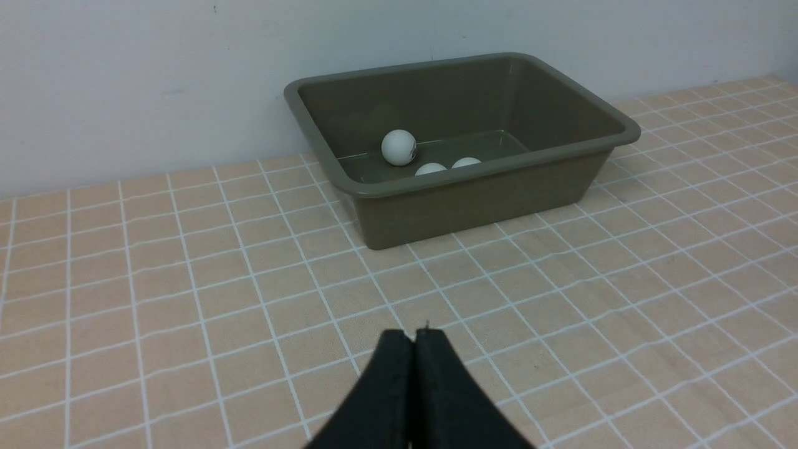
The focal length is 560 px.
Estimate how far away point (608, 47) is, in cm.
73.7
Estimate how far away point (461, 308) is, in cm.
47.0
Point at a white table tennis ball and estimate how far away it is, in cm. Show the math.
Pixel: (400, 141)
Edges: (381, 147), (416, 147)
Size in the image = 416 - 381 = 35 px
Actual size ≈ 3.8 cm
Distance = focal length × actual size / size in the image = 560 × 3.8 / 35 = 60.8 cm
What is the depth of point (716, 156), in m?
0.70
